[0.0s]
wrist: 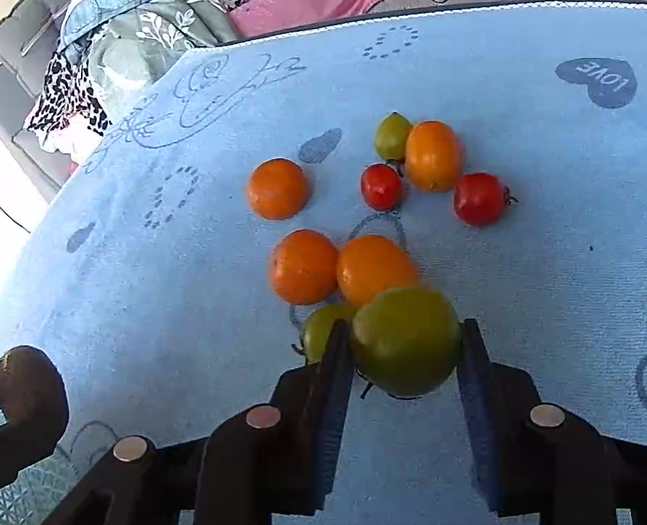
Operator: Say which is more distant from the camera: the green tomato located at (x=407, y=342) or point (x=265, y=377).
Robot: Point (x=265, y=377) is deeper.
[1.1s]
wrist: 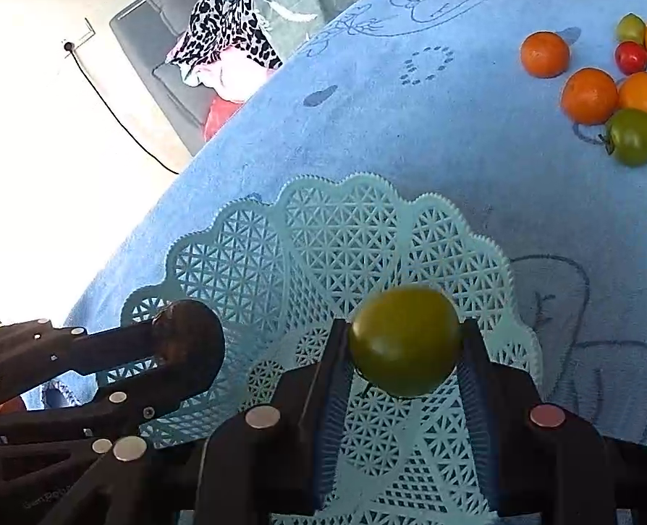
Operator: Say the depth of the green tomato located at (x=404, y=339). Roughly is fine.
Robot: It's roughly 0.11 m from the lens.
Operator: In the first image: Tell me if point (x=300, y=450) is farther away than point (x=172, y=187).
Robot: no
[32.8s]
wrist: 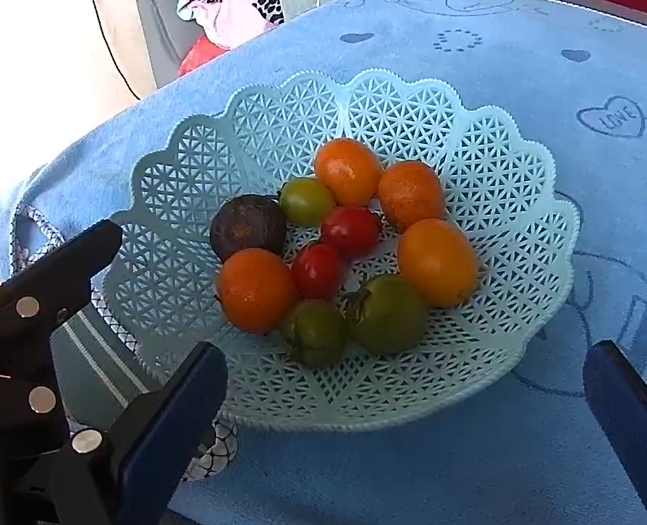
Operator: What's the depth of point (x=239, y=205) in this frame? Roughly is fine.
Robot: 0.23 m or so.
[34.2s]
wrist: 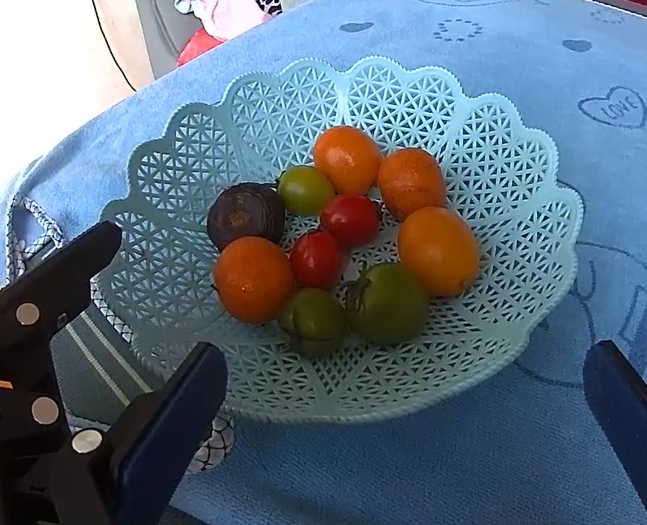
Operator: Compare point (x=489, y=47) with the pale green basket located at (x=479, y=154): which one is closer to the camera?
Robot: It's the pale green basket located at (x=479, y=154).
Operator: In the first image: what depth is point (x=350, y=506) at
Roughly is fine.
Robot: About 0.17 m from the camera.
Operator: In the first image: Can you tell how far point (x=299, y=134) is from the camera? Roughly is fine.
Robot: Around 0.34 m.
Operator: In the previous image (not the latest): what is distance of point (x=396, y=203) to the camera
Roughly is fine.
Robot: Approximately 0.22 m.
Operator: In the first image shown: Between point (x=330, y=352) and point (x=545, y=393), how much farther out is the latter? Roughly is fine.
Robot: About 0.06 m.
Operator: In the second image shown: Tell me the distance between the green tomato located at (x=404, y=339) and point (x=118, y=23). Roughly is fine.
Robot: Estimated: 1.89 m.
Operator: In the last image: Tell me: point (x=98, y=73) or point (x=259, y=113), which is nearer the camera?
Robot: The closer one is point (x=259, y=113).
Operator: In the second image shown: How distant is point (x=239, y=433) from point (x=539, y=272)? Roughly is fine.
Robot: Looks like 0.18 m.
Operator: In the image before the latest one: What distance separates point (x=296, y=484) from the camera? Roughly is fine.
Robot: That's 0.16 m.
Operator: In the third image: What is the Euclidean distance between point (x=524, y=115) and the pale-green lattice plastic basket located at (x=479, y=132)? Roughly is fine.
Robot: The distance is about 0.11 m.
